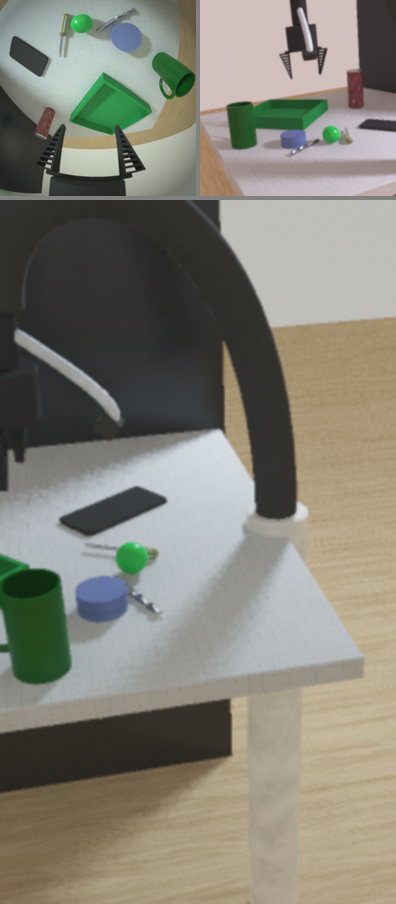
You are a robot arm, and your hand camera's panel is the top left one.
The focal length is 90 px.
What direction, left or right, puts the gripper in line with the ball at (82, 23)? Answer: left
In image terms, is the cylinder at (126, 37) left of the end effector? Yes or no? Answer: no
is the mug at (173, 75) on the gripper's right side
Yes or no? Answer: yes
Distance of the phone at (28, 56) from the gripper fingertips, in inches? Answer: 9.9 in
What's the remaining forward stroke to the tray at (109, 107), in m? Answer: 0.154 m
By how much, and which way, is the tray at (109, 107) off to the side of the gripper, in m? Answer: 0.056 m to the right
